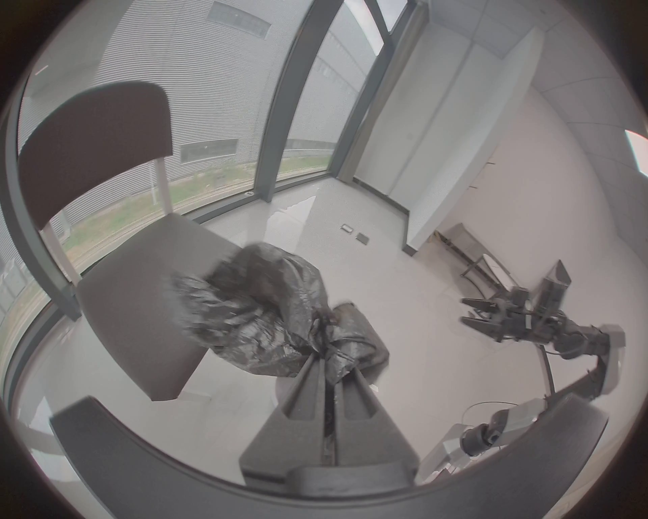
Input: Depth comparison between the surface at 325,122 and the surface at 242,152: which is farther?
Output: The surface at 325,122
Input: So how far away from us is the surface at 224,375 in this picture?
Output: 21.2 inches
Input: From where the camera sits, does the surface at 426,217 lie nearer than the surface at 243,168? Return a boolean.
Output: False
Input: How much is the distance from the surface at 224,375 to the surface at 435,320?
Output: 55.6 inches
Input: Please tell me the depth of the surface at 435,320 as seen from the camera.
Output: 46.7 inches
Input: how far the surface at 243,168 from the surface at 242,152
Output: 5.0 inches
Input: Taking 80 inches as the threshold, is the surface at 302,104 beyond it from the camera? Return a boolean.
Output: False
